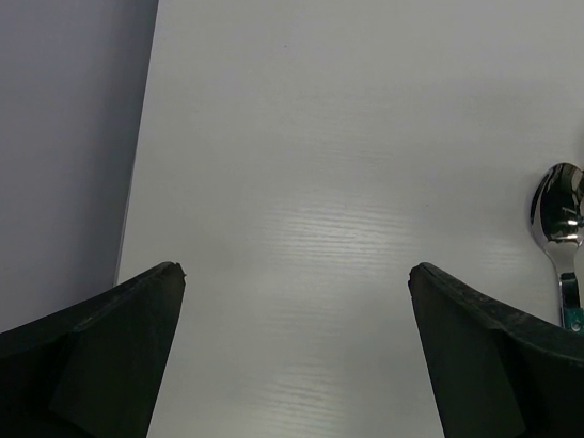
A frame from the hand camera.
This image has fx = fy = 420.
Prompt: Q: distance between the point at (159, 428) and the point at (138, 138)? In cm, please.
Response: 22.3

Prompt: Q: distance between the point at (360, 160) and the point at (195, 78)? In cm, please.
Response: 14.9

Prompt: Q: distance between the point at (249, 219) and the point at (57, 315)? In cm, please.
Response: 22.2

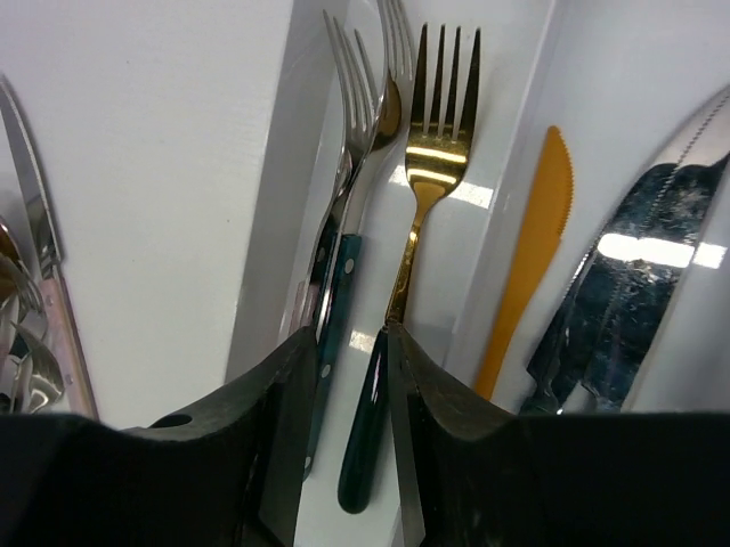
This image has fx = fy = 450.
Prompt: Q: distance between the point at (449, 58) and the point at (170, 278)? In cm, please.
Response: 16.5

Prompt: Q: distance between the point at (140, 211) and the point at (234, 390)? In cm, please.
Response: 17.2

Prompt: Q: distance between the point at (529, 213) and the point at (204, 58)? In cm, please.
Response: 15.8

